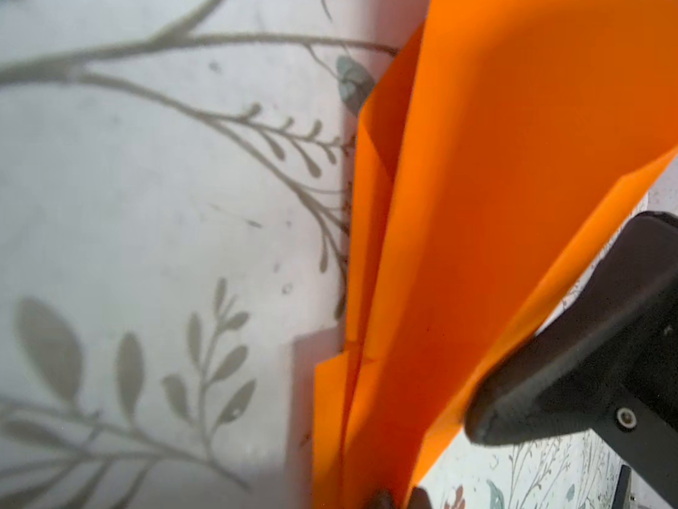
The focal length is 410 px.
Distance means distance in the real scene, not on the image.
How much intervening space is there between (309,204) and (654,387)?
0.122 meters

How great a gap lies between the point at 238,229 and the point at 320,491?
0.049 metres

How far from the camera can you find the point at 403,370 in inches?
3.32

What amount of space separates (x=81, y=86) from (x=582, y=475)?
0.325 metres

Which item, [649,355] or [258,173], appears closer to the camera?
[258,173]

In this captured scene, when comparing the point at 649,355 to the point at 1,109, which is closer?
the point at 1,109

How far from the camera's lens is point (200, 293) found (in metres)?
0.063

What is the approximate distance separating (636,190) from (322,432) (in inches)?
2.94

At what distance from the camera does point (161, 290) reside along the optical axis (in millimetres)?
59

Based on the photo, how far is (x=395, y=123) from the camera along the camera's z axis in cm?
8.6

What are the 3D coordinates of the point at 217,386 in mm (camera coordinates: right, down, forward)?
(-18, 19, 65)

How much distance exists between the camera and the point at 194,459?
6.3 cm

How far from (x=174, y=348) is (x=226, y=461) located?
0.064 ft

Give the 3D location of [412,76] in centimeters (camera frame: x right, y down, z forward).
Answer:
(1.6, -3.5, 8.7)

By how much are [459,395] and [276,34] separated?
69 mm

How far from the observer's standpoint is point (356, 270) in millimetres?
84

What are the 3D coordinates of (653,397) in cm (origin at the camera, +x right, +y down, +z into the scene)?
(10.0, 4.3, 11.6)

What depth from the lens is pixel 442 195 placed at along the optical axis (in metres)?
0.083

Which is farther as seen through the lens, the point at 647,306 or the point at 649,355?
the point at 649,355

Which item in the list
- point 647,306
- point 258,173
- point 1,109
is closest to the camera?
point 1,109

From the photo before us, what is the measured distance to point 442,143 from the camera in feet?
0.271

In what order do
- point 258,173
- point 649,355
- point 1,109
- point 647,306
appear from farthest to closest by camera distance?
point 649,355 > point 647,306 > point 258,173 > point 1,109

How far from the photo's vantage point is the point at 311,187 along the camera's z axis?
0.253ft
